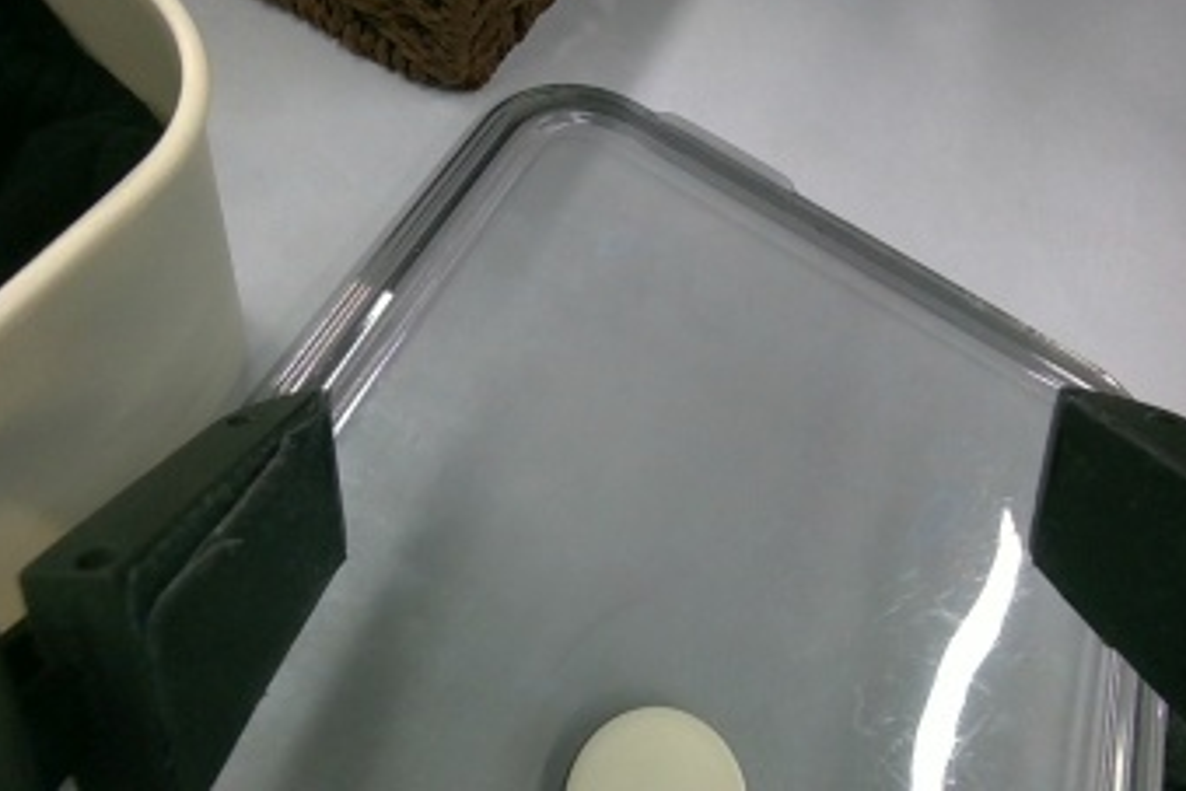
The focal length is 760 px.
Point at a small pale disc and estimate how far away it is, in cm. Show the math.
Pixel: (655, 750)
Edges: (582, 749), (729, 749)
Size in pixels = 729 - 582 = 147 px
Real size ~ 2.8 cm
Distance = focal length * real size / size in pixels = 760 * 2.8 / 147 = 14.5 cm
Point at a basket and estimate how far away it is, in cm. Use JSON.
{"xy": [428, 12], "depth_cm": 17.2}
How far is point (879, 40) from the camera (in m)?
0.251
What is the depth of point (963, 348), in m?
0.206
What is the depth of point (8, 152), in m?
0.098
